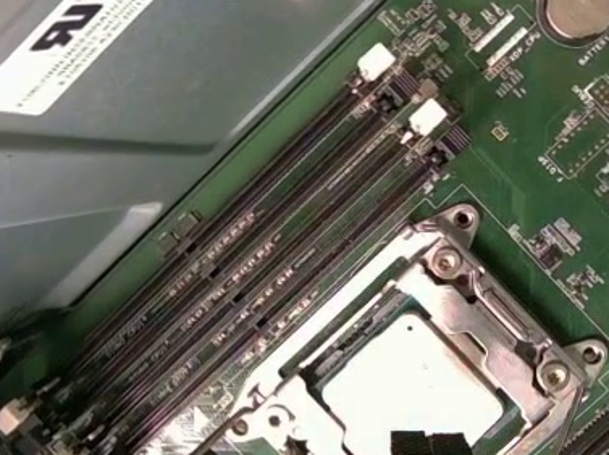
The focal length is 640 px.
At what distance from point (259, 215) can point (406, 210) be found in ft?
0.14

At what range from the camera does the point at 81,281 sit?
207mm

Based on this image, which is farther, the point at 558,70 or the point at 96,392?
the point at 96,392

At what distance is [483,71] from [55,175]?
12.0 cm

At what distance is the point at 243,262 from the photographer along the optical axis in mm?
197

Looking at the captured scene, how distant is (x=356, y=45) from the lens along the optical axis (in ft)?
0.61

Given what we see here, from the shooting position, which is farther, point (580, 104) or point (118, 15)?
point (580, 104)

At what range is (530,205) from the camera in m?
0.18

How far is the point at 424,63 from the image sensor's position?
0.603 ft

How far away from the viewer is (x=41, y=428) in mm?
200

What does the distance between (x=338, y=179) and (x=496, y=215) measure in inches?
1.89

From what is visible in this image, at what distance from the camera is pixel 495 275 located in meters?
0.19

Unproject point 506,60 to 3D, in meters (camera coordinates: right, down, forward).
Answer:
(0.059, -0.049, 0.179)

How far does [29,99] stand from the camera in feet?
0.30

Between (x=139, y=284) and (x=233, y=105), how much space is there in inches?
2.73

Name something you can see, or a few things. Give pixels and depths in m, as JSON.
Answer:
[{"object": "coin battery", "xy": [579, 4], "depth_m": 0.168}, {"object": "cpu cover", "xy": [503, 318], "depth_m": 0.182}]

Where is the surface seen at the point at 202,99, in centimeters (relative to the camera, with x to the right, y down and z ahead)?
(-2.3, -2.9, 14.6)

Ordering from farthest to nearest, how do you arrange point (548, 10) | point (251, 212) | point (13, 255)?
point (251, 212) → point (548, 10) → point (13, 255)
